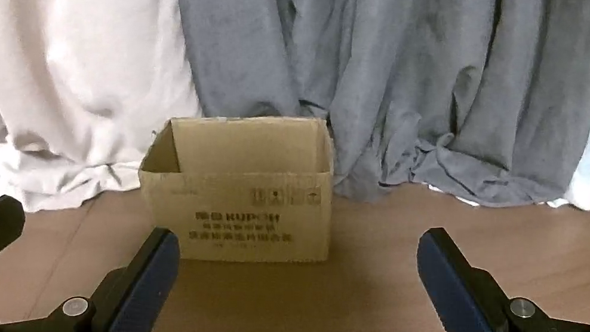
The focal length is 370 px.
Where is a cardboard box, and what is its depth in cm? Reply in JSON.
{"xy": [245, 191], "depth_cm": 41.1}
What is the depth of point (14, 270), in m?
0.409
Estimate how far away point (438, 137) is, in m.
0.624
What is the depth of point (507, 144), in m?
0.530
